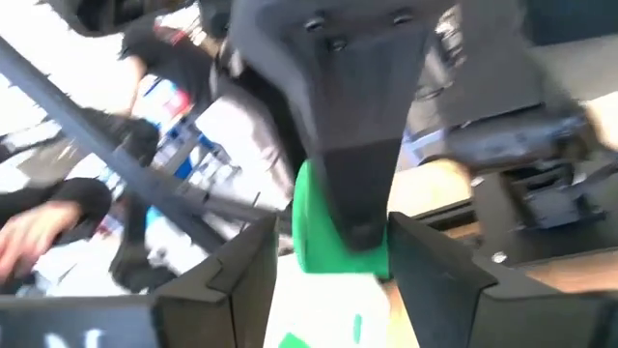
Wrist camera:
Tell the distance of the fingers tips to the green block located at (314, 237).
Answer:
About 0.011 m straight-line.
